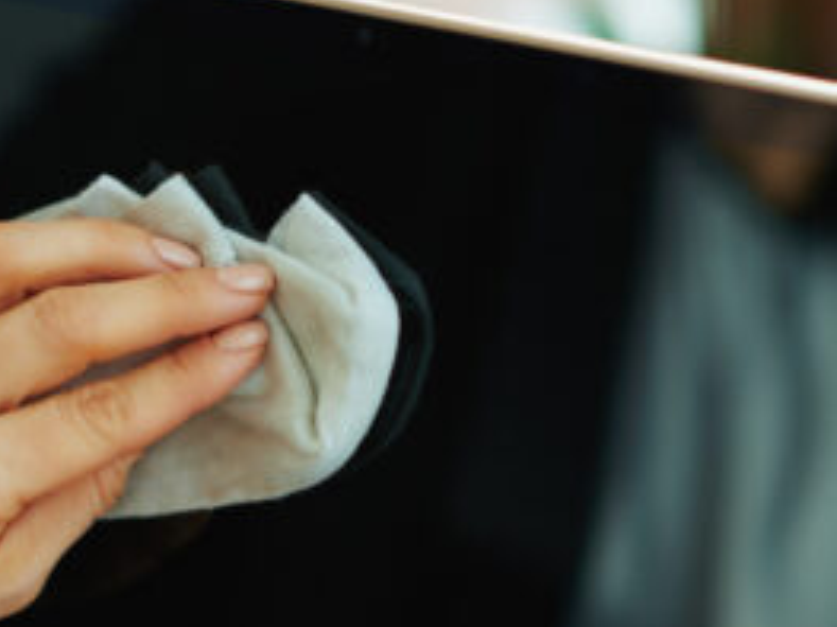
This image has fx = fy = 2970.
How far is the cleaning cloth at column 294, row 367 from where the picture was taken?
63.4 centimetres or so.
